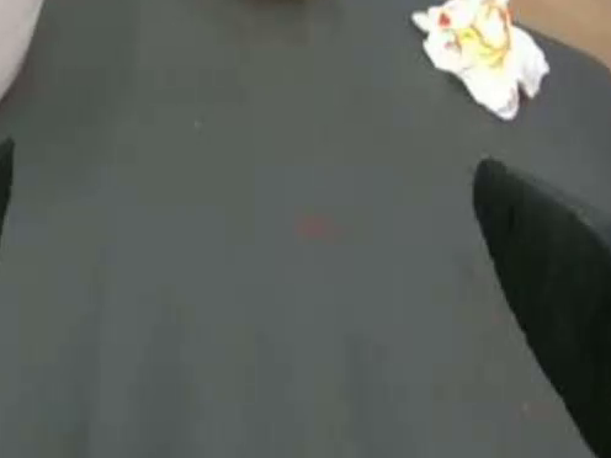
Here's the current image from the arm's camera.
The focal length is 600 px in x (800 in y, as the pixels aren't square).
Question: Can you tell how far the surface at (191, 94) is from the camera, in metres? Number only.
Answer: 0.301

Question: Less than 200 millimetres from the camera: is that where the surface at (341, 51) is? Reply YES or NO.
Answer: NO

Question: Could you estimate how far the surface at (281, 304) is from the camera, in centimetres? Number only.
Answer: 25.4

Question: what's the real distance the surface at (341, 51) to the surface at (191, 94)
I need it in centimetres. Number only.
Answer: 12.8

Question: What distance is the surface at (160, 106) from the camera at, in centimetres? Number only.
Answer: 28.6

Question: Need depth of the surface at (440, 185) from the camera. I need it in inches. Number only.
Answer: 14.1

